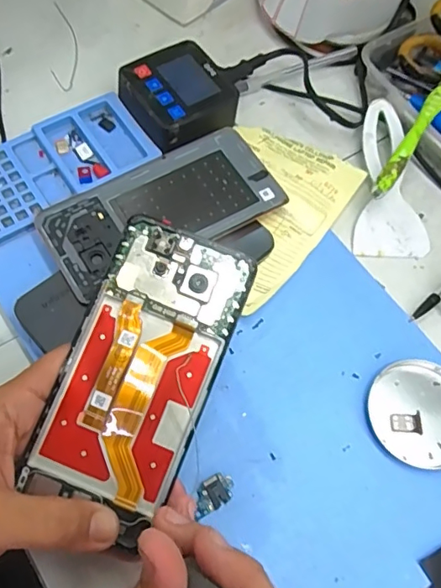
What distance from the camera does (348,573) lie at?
0.281 metres

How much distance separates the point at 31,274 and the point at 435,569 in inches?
11.67

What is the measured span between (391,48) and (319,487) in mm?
349

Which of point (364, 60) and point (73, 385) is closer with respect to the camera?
point (73, 385)

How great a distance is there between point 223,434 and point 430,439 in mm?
124

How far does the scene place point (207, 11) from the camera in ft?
1.561

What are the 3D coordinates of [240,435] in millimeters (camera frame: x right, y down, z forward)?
(11, 85, 307)

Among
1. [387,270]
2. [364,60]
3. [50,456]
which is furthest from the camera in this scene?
[364,60]

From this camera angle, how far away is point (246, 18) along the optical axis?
0.484m

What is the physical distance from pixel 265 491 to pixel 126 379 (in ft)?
0.351

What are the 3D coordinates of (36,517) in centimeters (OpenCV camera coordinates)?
(-7.9, 9.7, 21.3)

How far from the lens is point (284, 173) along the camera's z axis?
393 mm

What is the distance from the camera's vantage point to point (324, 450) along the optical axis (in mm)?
310

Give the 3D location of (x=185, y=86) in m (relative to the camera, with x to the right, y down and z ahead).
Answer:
(-0.026, -0.149, 0.380)

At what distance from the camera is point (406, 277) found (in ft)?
1.252

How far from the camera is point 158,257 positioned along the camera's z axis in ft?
0.909

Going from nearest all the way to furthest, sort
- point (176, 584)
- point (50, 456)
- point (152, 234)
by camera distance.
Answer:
point (176, 584)
point (50, 456)
point (152, 234)

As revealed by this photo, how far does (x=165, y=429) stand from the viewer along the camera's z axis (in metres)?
0.262

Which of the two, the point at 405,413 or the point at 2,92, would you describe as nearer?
the point at 405,413

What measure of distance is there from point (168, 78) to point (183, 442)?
0.265 m

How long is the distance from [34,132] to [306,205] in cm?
20.4

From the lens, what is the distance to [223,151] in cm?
37.9

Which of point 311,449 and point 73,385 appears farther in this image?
point 311,449
